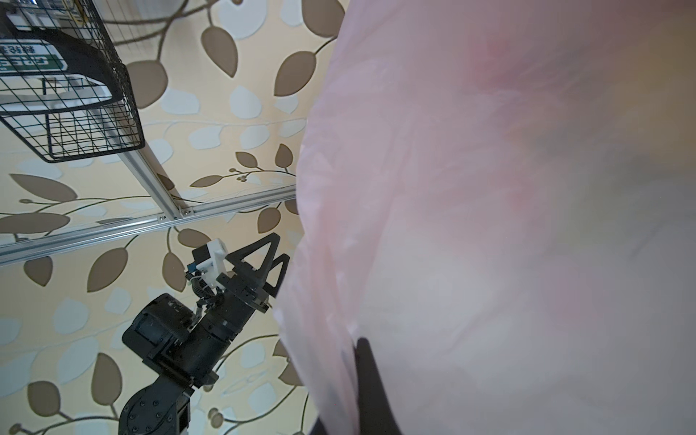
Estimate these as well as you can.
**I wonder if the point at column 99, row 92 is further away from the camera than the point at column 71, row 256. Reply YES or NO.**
NO

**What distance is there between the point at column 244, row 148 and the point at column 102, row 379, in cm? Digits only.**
59.8

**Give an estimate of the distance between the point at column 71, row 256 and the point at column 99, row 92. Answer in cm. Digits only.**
64.0

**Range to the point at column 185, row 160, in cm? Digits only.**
57.9

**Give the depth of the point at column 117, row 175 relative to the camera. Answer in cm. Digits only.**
53.9

